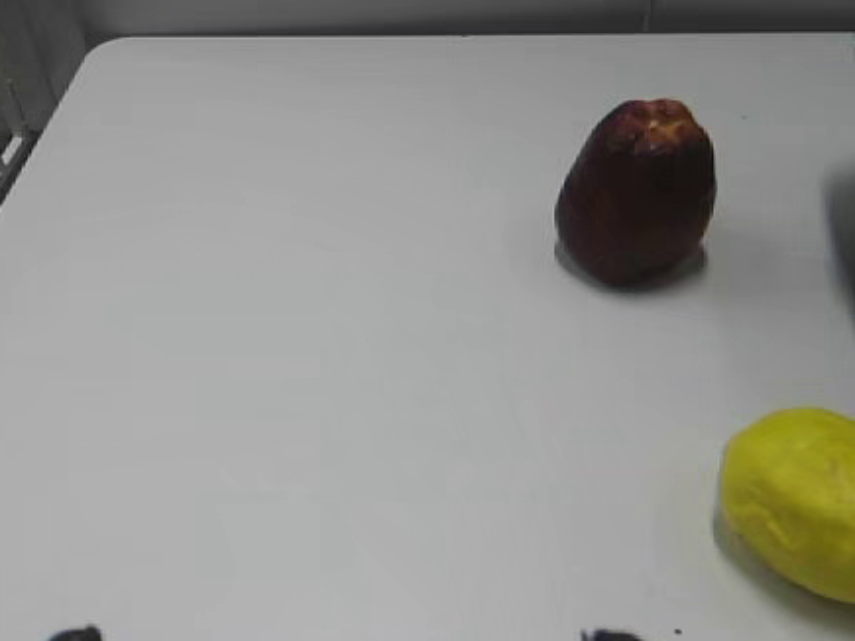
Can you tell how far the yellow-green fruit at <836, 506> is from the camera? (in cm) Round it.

39 centimetres

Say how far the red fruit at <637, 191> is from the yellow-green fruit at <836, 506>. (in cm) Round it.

20 centimetres

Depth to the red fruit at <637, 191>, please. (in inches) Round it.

20 inches

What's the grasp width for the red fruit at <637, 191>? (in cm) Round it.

8 centimetres

